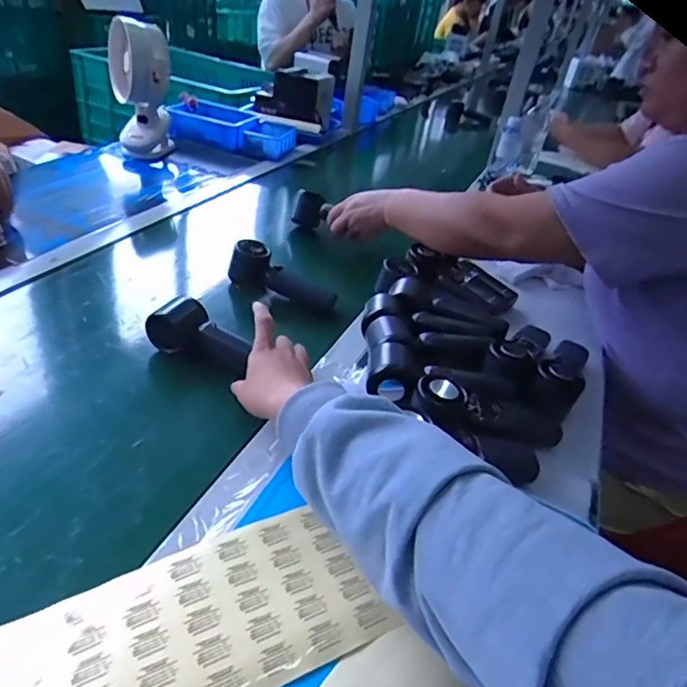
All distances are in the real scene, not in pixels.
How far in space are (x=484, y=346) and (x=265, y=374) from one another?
27.6 centimetres

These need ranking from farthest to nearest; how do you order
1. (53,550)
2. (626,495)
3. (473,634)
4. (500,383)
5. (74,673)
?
(626,495), (500,383), (53,550), (74,673), (473,634)

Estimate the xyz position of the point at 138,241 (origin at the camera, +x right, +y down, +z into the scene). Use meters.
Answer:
(-0.501, -0.248, 1.318)

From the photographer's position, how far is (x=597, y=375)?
2.420ft

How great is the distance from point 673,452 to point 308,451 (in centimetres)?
65.7

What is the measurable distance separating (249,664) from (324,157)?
1.548 metres

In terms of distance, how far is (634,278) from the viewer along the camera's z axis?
842 mm

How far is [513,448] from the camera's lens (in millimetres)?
554

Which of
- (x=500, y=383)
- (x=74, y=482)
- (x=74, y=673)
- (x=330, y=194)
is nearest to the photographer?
(x=74, y=673)

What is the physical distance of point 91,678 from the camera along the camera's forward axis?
0.344 meters

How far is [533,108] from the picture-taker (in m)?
1.469

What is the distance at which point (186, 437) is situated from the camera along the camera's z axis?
530 millimetres

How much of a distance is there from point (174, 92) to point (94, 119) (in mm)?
520

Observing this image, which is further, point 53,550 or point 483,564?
point 53,550

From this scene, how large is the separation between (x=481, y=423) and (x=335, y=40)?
2135 mm

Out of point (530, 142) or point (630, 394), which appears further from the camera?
point (530, 142)

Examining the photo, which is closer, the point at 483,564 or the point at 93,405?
the point at 483,564

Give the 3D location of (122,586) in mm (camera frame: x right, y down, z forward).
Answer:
(-165, 181, 403)

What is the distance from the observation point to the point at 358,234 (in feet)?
2.891

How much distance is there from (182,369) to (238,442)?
15.0 centimetres

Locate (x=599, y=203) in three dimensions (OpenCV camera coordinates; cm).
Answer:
(32.0, -17.4, 67.6)

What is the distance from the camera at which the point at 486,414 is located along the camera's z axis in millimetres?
571

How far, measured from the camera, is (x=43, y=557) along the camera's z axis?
418 millimetres
